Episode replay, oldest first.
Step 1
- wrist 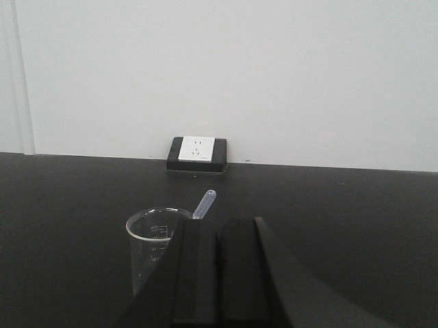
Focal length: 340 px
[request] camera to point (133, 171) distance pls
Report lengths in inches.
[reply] Approximately 33 inches.
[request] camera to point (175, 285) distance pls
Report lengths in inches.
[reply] Approximately 3 inches.
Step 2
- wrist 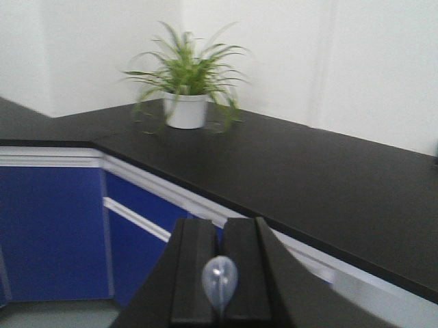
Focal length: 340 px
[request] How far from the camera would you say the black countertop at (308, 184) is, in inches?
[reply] Approximately 34 inches.
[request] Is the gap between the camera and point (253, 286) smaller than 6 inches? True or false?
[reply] True.
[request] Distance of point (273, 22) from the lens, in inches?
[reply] Approximately 53 inches.
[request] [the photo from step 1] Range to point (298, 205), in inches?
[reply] Approximately 25 inches.
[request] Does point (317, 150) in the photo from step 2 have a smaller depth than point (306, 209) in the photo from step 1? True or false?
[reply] False.
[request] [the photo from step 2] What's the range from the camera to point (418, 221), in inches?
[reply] Approximately 29 inches.
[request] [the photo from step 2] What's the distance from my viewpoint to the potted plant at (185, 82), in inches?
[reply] Approximately 45 inches.
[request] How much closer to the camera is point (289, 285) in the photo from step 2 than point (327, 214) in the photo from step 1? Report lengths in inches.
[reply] 21 inches.
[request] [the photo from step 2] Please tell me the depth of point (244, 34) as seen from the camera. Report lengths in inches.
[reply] Approximately 56 inches.
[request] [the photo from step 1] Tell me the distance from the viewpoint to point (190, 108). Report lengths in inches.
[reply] Approximately 35 inches.
